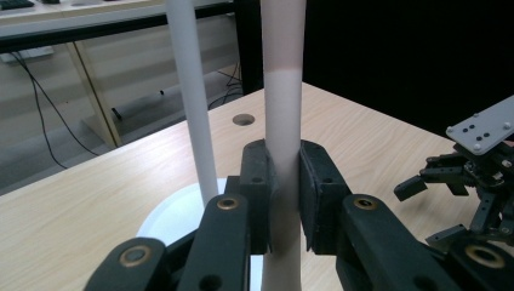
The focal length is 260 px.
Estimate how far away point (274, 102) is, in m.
0.088
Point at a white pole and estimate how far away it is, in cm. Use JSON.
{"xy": [181, 17], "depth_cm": 17.3}
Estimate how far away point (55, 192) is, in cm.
40.4
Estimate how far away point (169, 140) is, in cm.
51.3
